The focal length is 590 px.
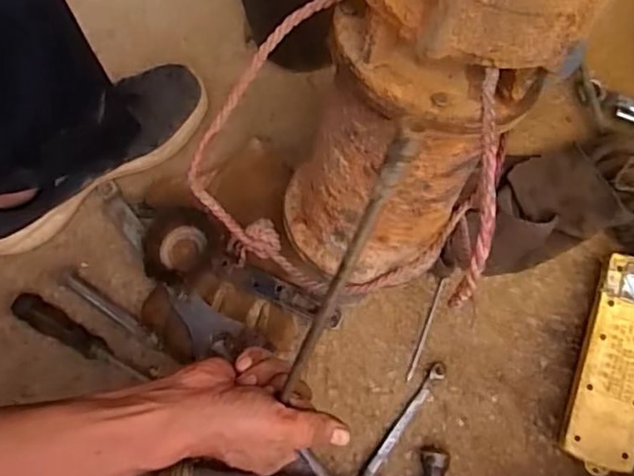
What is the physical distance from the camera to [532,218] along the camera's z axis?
1.912ft

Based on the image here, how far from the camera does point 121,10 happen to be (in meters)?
0.75

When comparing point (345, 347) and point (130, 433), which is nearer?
point (130, 433)

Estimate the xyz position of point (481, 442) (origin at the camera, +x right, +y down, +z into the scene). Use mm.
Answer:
(153, 187, 557)

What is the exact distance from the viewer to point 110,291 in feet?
2.11

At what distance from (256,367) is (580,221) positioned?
1.120ft

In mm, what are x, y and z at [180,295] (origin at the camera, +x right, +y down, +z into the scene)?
(-132, 54, 611)

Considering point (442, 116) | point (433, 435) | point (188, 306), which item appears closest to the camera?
point (442, 116)

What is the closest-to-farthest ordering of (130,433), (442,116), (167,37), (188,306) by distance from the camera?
(442,116) < (130,433) < (188,306) < (167,37)

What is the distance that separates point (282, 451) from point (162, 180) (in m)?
0.33

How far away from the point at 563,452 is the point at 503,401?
0.07 m

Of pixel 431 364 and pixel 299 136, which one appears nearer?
pixel 431 364

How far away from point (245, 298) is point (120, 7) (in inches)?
16.32

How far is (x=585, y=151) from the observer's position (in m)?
0.57

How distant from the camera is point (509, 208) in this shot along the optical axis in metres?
0.59

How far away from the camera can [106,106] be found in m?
0.53

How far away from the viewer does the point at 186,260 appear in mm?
608

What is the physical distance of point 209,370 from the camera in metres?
0.46

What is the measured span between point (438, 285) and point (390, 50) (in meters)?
0.30

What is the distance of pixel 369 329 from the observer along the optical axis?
0.60m

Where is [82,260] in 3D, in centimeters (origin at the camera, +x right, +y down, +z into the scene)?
(-24.3, 2.0, 65.7)

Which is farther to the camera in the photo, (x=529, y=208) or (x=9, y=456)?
(x=529, y=208)

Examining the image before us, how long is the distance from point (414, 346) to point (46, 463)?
328 mm
